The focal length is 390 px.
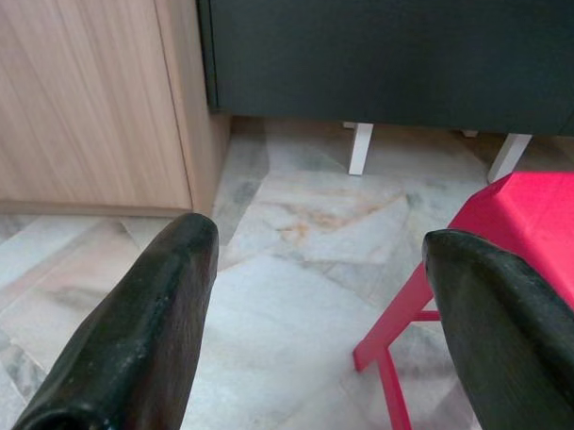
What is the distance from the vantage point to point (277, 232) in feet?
2.885

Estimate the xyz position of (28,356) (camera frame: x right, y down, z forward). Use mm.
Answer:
(-434, 239, 650)

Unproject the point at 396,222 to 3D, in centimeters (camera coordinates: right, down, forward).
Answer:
(26.2, 1.8, 92.0)

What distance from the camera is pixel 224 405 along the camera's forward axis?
61.3 cm

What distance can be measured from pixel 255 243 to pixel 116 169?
319mm

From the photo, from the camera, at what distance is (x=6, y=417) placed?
1.918 ft

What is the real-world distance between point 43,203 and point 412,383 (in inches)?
31.12

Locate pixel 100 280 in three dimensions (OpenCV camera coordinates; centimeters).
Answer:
(-36.9, 13.0, 76.4)

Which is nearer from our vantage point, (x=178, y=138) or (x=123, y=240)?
(x=178, y=138)

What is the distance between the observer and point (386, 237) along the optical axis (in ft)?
2.905

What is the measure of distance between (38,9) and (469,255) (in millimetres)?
646

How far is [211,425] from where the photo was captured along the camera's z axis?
0.591m

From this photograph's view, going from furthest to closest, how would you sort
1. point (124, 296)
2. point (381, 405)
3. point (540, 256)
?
point (381, 405) > point (540, 256) > point (124, 296)

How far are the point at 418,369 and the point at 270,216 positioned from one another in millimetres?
454

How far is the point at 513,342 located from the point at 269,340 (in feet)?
2.184

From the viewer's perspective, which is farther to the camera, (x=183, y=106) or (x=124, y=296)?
(x=183, y=106)

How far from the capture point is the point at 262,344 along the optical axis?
68.8cm

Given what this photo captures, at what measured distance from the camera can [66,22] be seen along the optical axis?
1.750ft

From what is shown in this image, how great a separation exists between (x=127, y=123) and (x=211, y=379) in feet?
1.479

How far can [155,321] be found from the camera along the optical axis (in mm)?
61

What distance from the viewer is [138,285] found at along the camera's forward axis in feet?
0.219

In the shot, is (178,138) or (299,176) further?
(299,176)

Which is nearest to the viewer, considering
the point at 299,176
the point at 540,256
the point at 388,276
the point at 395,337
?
the point at 540,256
